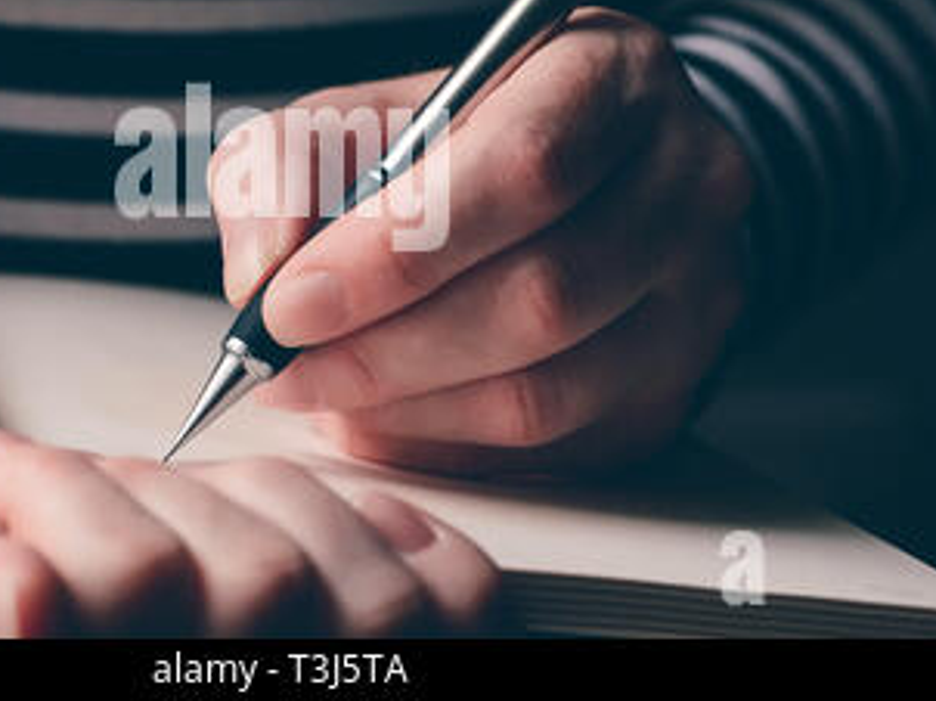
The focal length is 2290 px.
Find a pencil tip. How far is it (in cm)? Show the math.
Pixel: (212, 398)
Opposite edges: (162, 463), (243, 361)
Size in pixels = √((243 - 162)² + (463 - 361)²) = 130 px
Physical size ≈ 2.1 cm
Depth = focal length × physical size / size in pixels = 2290 × 2.1 / 130 = 37.0 cm
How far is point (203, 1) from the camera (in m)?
0.504
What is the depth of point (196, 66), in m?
0.506
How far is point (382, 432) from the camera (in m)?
0.380
